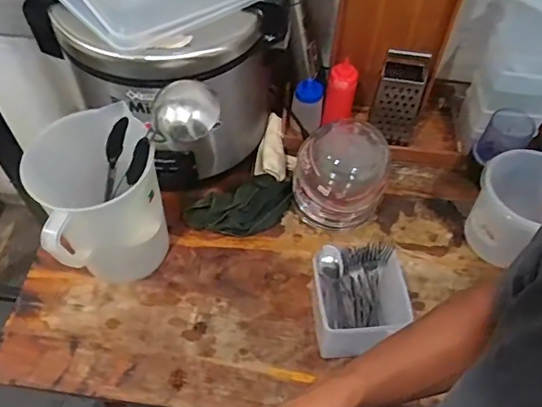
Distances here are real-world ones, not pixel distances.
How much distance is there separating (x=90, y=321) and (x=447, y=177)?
0.766 meters

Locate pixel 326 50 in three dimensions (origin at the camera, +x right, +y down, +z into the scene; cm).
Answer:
(12.9, -35.5, 117.9)

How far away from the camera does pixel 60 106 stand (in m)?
1.408

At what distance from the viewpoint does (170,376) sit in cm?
84.0

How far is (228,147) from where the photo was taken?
1.077 meters

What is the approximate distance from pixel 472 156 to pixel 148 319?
73.3 cm

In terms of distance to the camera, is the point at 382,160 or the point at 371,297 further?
the point at 382,160

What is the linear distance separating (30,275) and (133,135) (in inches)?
13.76

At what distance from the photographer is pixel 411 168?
1093mm

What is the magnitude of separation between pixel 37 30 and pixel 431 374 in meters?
0.815

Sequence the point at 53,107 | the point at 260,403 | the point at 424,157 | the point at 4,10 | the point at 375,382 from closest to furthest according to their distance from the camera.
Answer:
the point at 375,382
the point at 260,403
the point at 424,157
the point at 4,10
the point at 53,107

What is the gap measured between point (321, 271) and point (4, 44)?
3.316ft

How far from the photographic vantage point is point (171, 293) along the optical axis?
3.063 ft

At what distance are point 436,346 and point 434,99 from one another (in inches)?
32.85

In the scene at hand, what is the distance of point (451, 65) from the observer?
3.791ft

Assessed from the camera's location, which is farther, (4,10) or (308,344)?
(4,10)

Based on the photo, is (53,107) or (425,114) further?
(53,107)

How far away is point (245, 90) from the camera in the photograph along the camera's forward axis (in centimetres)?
103.5

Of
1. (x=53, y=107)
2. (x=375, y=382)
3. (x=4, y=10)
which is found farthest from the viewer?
(x=53, y=107)

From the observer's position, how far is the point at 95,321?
0.893m

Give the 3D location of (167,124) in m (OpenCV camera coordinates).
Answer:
(-0.151, -0.116, 0.746)

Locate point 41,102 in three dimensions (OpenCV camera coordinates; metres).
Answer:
(-0.629, -0.278, 1.395)

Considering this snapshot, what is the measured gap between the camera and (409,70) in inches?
40.03
